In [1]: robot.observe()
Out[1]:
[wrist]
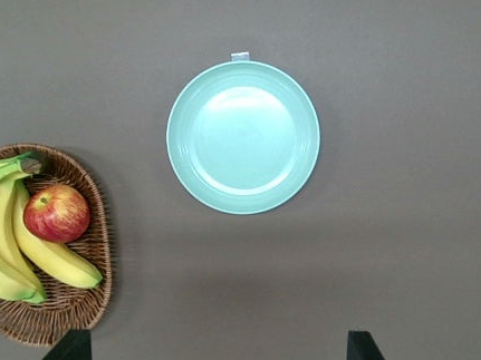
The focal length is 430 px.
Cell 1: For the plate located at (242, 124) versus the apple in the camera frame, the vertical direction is up.
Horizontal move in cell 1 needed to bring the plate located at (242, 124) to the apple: left.
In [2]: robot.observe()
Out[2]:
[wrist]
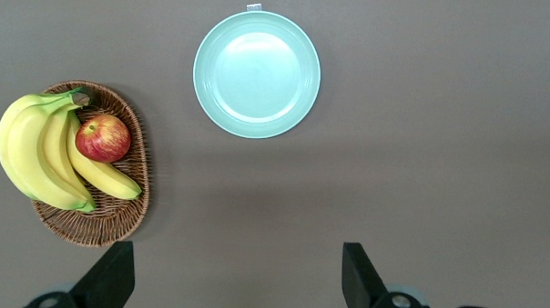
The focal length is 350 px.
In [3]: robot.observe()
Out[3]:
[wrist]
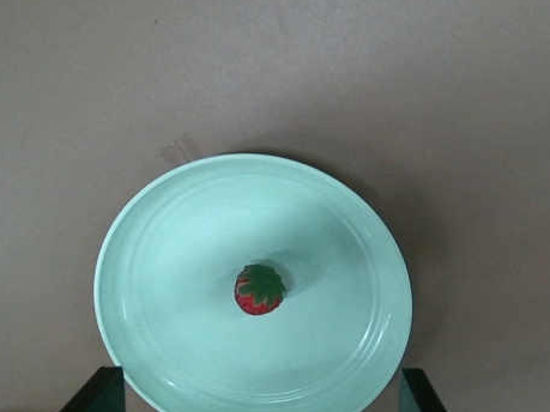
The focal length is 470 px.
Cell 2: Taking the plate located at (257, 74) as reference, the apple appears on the left side in the photo.
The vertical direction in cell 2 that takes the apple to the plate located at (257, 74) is up.
